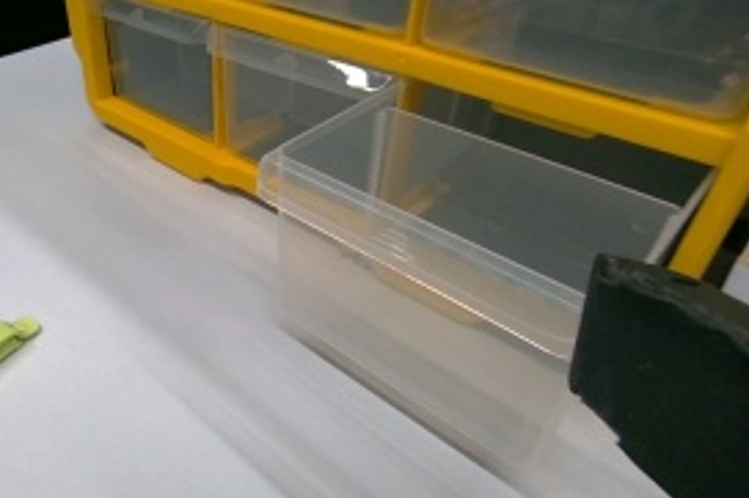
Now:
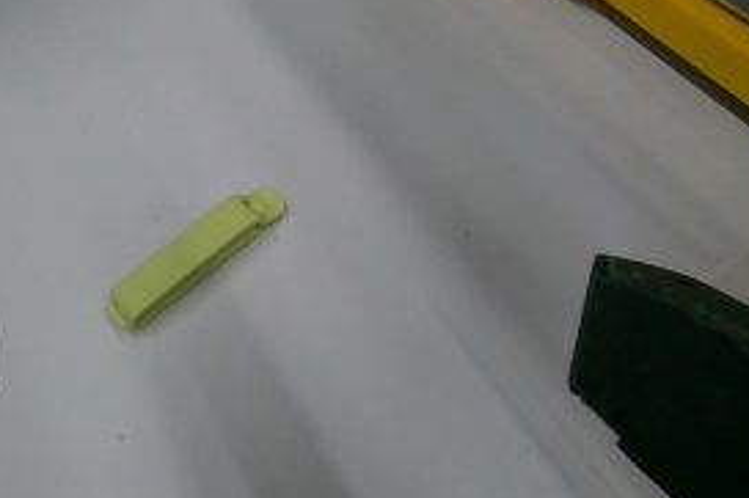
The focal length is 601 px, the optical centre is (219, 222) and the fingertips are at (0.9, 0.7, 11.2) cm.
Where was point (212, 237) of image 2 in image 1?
out of view
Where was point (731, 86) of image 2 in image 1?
[306, 220]
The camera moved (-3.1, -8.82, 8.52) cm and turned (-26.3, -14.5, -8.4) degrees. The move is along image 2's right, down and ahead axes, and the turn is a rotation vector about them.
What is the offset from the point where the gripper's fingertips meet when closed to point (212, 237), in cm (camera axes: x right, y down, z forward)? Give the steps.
In image 1: out of view, so can't triangulate
Depth ≈ 19.4 cm
Right of the camera = (x − centre x) × depth ÷ focal length = (212 − 219) × 19.4 ÷ 601 = -0.2 cm
Down from the camera = (y − centre y) × depth ÷ focal length = (237 − 222) × 19.4 ÷ 601 = 0.5 cm
From the fingertips = (right, down, depth) − fingertips = (-0.2, 0.5, 19.4) − (0.9, 0.7, 11.2) = (-1.1, -0.2, 8.2) cm
Would closing now pinch that exact spot? no
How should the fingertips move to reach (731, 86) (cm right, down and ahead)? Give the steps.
In image 1: (306, 220)
Lens distortion: small
With the camera's turn undone = (306, 220) rotated by (26.3, 14.5, 8.4) degrees = (516, -61)
Shift in x = 516 − 731 = -215 px
Pixels from centre = 516 − 219 = 297 px
Depth = (focal length × move right − pixels from centre × move ahead) ÷ shift = (601 × (-3.1) − 297 × 8.52) ÷ (-215) = (-1863.1 − 2530.44) ÷ (-215) = -4393.54 ÷ (-215) = 20.4 cm
Right of the camera ≈ 17.6 cm
Down from the camera ≈ -4.7 cm
From the fingertips = (right, down, depth) − fingertips = (17.6, -4.7, 20.4) − (0.9, 0.7, 11.2) = (16.7, -5.4, 9.2) cm
Would closing now pinch that exact spot? no
